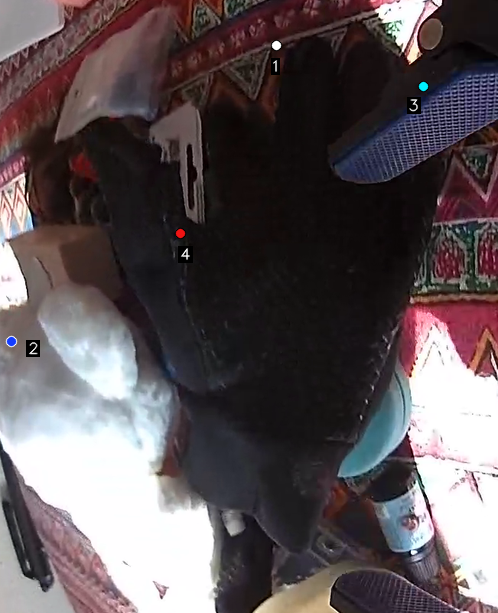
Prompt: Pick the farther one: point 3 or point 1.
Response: Point 1

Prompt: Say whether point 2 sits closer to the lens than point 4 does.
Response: No

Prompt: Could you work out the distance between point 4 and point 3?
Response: 13.7 centimeters

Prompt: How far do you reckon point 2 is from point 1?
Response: 19.2 centimeters

